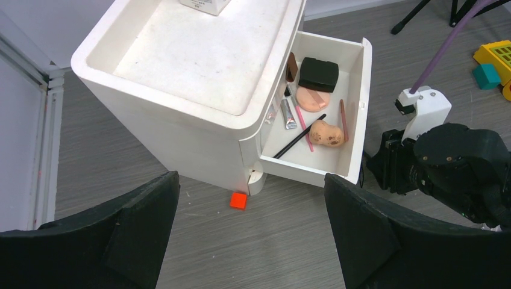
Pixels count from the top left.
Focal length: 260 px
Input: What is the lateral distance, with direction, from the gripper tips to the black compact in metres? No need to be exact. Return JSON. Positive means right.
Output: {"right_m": 0.11}
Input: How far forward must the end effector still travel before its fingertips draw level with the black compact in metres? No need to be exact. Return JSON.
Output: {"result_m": 0.30}
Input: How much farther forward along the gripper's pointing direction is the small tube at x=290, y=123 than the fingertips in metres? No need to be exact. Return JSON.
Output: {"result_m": 0.22}
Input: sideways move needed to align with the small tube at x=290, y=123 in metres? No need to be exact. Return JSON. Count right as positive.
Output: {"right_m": 0.06}
